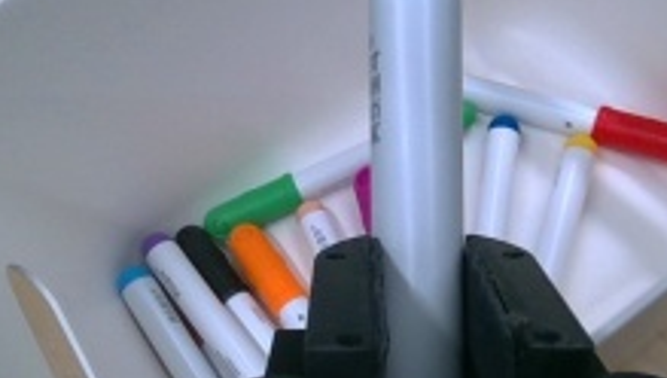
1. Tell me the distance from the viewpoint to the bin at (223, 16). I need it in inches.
approx. 9.8 in
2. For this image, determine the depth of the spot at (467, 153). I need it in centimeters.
approx. 30.3 cm
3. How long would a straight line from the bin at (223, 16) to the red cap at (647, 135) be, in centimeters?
approx. 17.8 cm
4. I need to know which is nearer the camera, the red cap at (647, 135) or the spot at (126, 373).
the spot at (126, 373)
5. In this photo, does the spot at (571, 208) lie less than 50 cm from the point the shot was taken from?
yes
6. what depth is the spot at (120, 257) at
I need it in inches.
approx. 11.1 in
